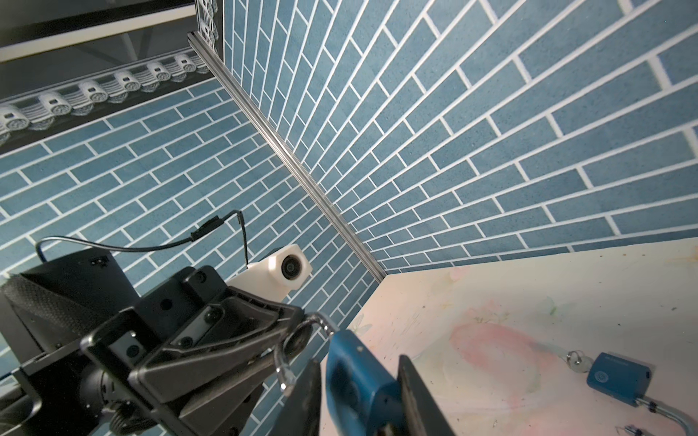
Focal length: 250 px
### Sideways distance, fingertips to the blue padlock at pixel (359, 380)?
It's 2 mm to the right.

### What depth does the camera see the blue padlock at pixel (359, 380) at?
About 80 mm from the camera.

